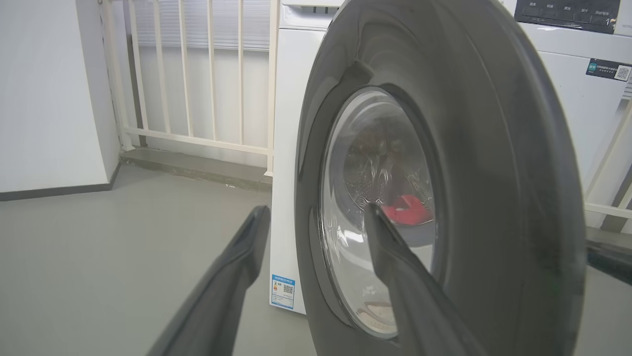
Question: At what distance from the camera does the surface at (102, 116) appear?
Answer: 118.7 centimeters

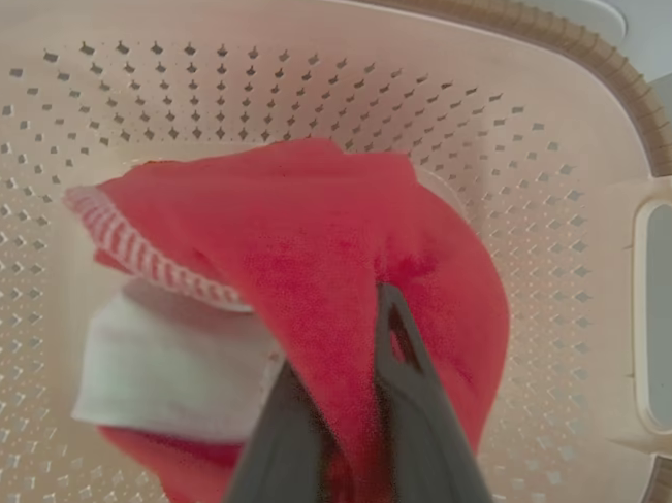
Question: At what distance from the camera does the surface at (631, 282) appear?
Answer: 18.4 centimeters

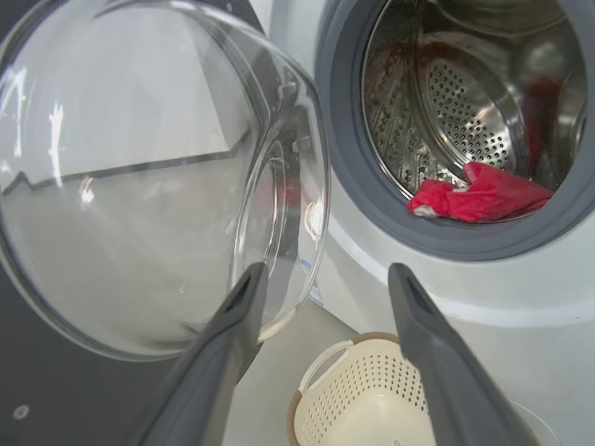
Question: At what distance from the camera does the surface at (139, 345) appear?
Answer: 21.0 centimeters

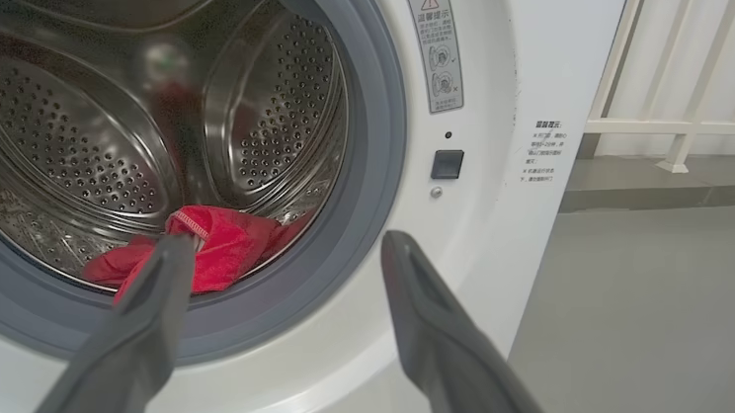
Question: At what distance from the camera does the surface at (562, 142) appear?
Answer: 35.8 centimeters

